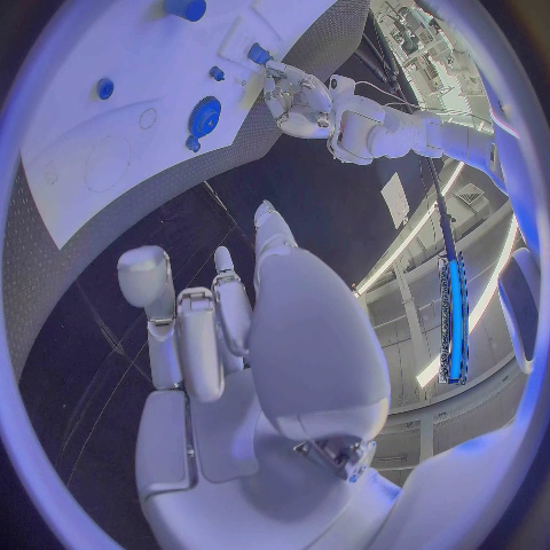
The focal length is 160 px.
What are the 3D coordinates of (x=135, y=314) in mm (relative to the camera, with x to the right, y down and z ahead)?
(-610, 147, 540)

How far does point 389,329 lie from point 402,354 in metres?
0.483

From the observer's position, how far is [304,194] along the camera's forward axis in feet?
3.109

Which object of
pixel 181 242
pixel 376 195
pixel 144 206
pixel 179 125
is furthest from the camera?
pixel 376 195

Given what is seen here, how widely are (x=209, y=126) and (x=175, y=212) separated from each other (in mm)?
681

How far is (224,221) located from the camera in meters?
0.940

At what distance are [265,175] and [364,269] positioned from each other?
923mm

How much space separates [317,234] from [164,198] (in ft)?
3.123

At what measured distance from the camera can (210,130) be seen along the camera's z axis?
203 mm

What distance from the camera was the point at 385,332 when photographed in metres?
2.280

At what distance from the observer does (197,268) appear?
0.784 m

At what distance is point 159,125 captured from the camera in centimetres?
13.3

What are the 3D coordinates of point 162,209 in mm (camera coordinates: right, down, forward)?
(-565, -274, 671)

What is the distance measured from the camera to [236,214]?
1027 millimetres

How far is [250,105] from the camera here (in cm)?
26.4

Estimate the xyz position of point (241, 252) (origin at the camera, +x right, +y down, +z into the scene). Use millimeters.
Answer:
(-187, -112, 997)

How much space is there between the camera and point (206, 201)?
870 mm

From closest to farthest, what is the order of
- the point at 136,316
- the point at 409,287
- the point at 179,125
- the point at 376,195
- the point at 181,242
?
the point at 179,125 → the point at 136,316 → the point at 181,242 → the point at 376,195 → the point at 409,287

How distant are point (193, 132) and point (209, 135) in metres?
0.072

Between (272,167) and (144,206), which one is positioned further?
(272,167)

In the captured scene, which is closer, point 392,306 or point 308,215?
point 308,215

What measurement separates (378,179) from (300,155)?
56.8cm

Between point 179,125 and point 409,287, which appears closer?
point 179,125
